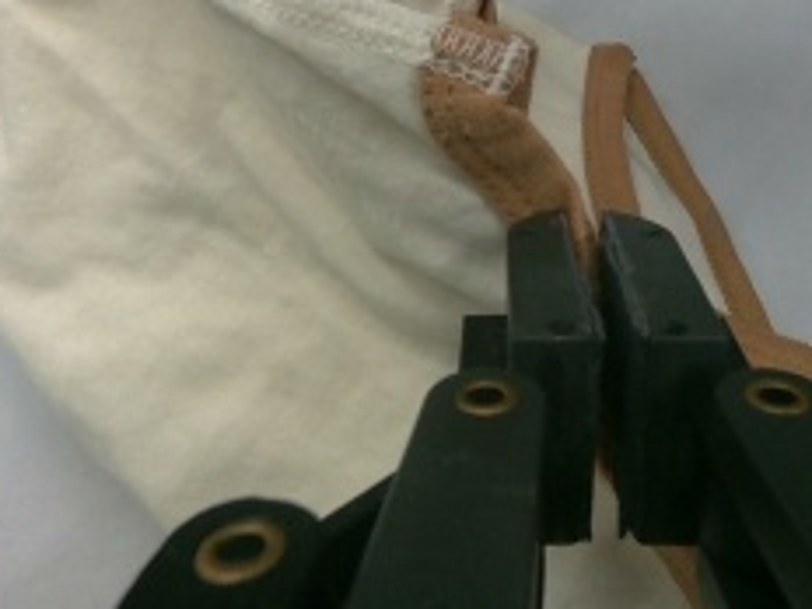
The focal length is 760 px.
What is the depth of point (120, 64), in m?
0.169
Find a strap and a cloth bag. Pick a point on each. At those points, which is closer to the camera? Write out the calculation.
Strap: pixel (621, 103), depth ≈ 21.2 cm
Cloth bag: pixel (239, 134), depth ≈ 16.6 cm
Comparison: 16.6 < 21.2
Closer: cloth bag
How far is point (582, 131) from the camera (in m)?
0.209
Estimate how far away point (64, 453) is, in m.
0.159
